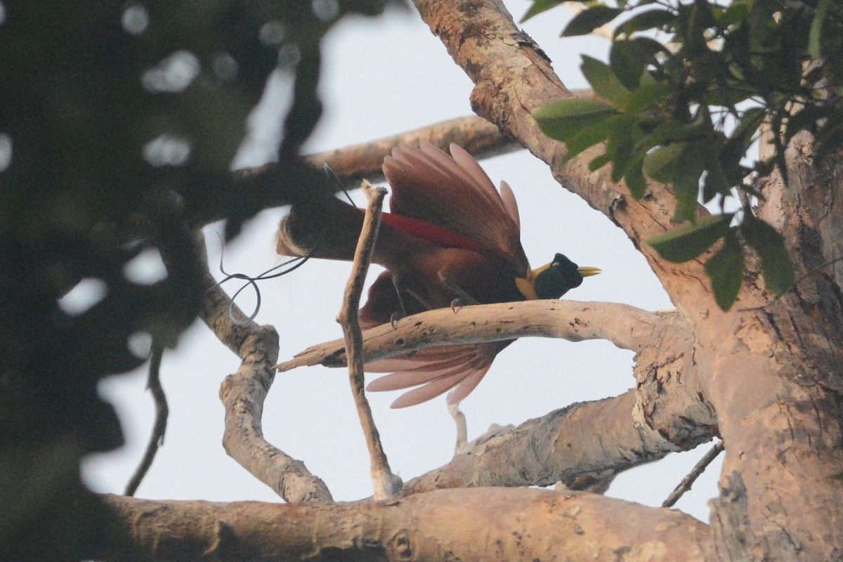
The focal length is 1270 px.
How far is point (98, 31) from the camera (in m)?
0.688
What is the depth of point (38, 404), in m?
0.691
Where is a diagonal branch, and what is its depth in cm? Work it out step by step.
Pixel: (496, 328)
Opposite edges: (279, 364), (657, 314)
Apparent span = √((657 - 279)² + (364 - 314)²) = 381 px
True span ≈ 38.0 cm
Depth = focal length · true span / apparent span = 1270 · 38.0 / 381 = 126.7 cm
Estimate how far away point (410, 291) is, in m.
1.634
